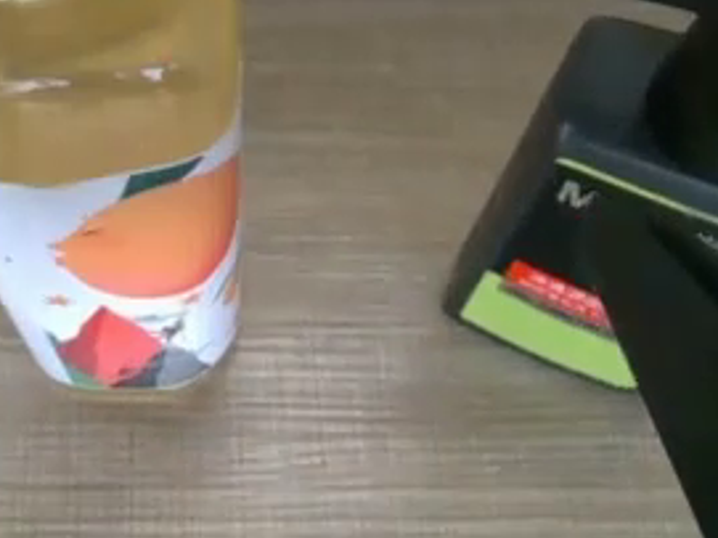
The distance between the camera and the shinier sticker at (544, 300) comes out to 263 millimetres.
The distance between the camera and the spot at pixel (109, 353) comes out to 232 millimetres.
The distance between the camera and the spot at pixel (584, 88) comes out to 212 millimetres.
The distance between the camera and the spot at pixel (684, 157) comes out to 202 millimetres.
